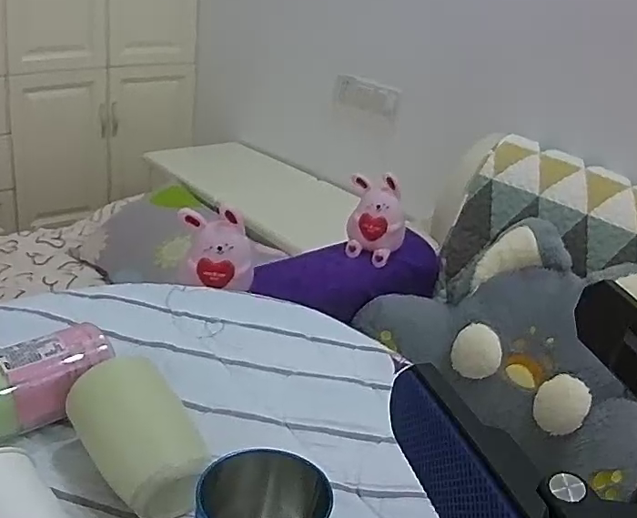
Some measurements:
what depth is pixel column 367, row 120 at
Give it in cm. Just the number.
156.6
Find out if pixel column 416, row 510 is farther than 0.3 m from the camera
yep
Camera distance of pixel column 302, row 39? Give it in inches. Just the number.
66.2
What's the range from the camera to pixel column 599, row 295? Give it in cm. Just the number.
14.1
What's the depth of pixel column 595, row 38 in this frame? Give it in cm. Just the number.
101.2
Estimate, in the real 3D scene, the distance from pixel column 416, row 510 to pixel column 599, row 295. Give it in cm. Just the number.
29.0
